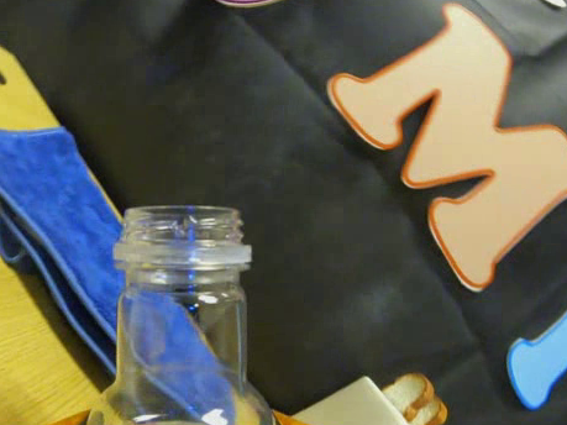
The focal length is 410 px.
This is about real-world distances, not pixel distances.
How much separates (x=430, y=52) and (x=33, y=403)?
1.964 feet

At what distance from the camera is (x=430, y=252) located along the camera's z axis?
1.543 ft

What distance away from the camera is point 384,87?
0.477m

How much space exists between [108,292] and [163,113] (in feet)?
1.035

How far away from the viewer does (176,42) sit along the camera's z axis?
19.75 inches

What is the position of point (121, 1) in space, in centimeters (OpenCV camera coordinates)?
(-22.0, -37.6, 48.4)

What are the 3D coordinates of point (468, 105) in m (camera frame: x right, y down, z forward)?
(0.257, -0.163, 0.471)

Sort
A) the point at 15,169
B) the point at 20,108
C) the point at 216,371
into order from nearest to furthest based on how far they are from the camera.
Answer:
the point at 216,371, the point at 15,169, the point at 20,108

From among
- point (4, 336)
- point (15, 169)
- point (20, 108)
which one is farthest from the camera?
point (20, 108)

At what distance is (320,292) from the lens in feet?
1.571

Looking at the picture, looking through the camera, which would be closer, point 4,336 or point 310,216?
point 4,336

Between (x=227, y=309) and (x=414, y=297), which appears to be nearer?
(x=227, y=309)

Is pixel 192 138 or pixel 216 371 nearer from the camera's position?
pixel 216 371

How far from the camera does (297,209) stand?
0.484 m

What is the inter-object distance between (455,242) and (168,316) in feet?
1.487

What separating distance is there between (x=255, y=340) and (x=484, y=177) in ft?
1.274

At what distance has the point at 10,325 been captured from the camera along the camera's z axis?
19.1cm

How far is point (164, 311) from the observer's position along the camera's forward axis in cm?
9.0

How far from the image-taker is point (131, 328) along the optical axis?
0.295ft

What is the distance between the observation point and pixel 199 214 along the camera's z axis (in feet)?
0.318

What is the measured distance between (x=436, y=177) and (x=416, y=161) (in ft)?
0.111

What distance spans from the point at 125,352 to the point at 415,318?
0.447m

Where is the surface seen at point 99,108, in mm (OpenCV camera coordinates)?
(-261, -182, 513)
